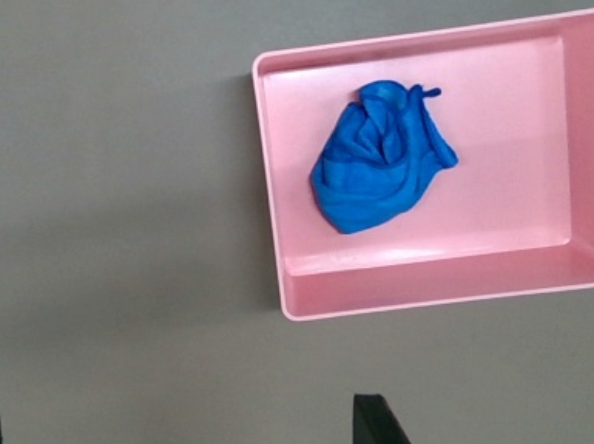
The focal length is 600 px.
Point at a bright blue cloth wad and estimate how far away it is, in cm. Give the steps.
Pixel: (386, 150)
Edges: (322, 212), (425, 109)
Size in pixels = √((425 - 322)² + (212 - 109)²) = 146 px
Actual size ≈ 14.0 cm
Depth = focal length · actual size / size in pixels = 600 · 14.0 / 146 = 57.5 cm
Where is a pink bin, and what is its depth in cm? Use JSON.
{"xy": [537, 211], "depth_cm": 60.7}
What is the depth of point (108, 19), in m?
0.601
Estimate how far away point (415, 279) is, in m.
0.588
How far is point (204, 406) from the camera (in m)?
0.659
